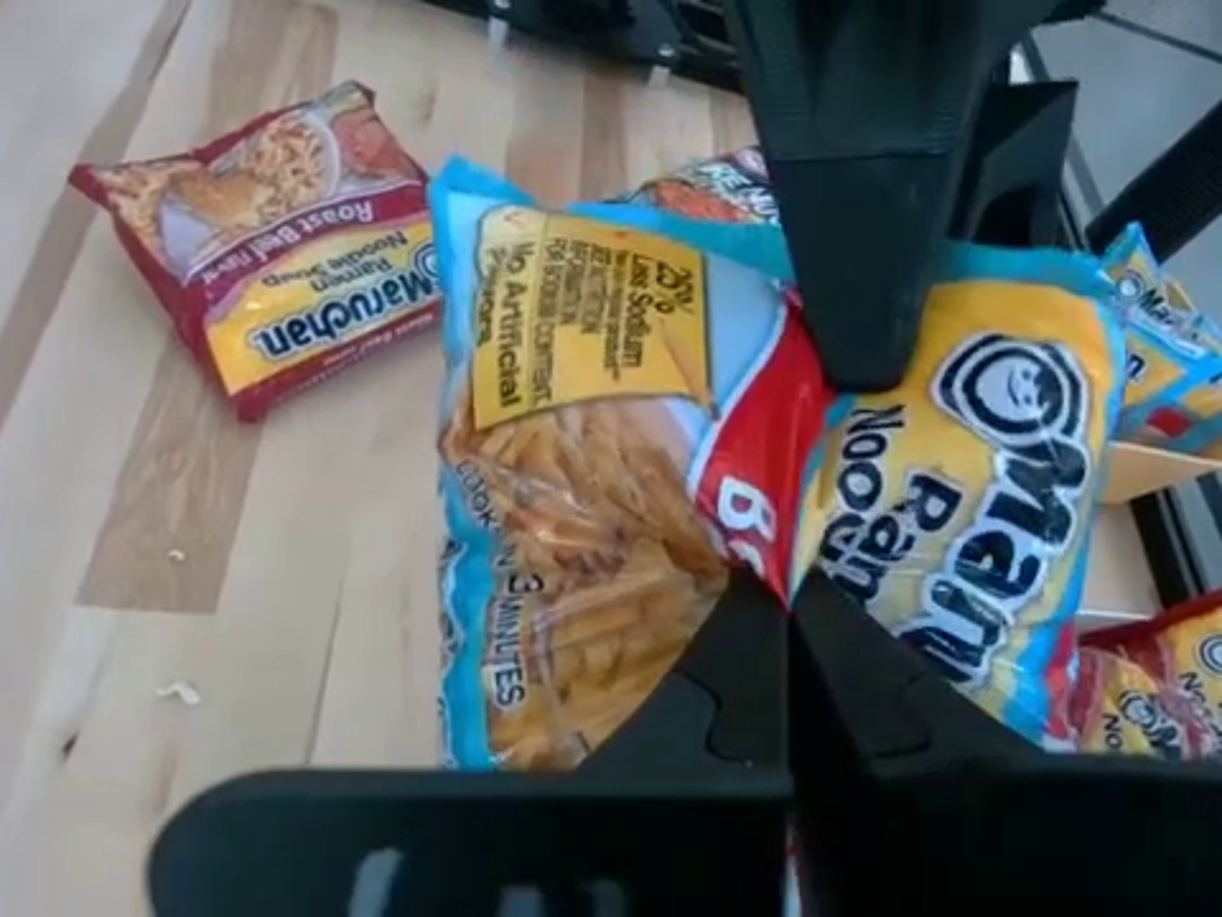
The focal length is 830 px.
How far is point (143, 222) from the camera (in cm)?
33.1
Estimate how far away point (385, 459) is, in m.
0.368
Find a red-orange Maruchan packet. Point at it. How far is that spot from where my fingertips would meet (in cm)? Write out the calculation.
Where the fingertips would meet: at (765, 604), depth ≈ 10.9 cm
Red-orange Maruchan packet: at (273, 220), depth ≈ 36.2 cm
Forward = object depth - fingertip depth = 36.2 - 10.9 = 25.3 cm
Right of the fingertips ≈ -19.2 cm
Down from the fingertips ≈ -12.5 cm
Distance = sqrt(forward^2 + right^2 + down^2) = sqrt(25.3^2 + (-19.2)^2 + (-12.5)^2) = 34.1 cm
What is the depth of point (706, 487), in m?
0.107
